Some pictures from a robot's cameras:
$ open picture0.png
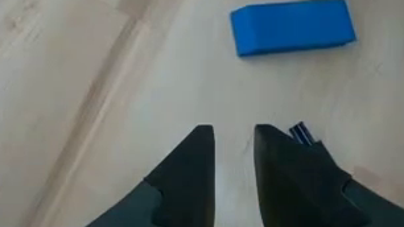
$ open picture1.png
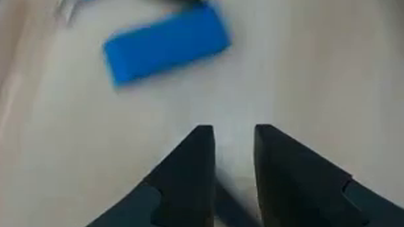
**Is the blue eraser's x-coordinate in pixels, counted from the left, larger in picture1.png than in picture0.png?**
no

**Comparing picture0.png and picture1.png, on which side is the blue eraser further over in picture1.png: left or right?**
left

